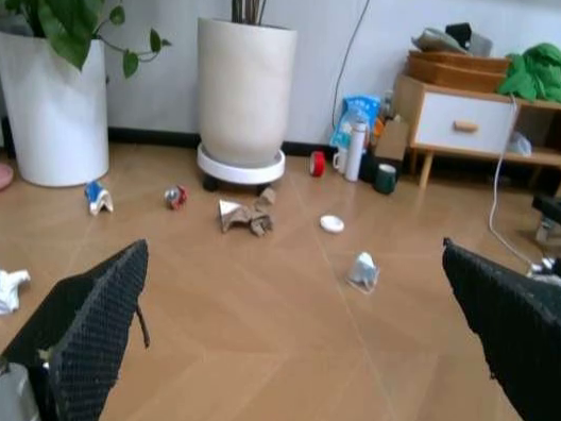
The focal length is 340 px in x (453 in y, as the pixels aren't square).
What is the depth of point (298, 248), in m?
1.203
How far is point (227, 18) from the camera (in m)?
1.686
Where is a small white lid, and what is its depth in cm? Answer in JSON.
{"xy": [333, 224], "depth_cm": 133.3}
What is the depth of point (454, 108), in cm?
162.5
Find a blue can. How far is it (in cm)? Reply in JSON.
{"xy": [97, 196], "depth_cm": 123.6}
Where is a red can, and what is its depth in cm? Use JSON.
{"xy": [174, 196], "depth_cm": 129.9}
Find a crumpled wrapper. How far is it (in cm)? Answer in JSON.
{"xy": [364, 270], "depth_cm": 104.8}
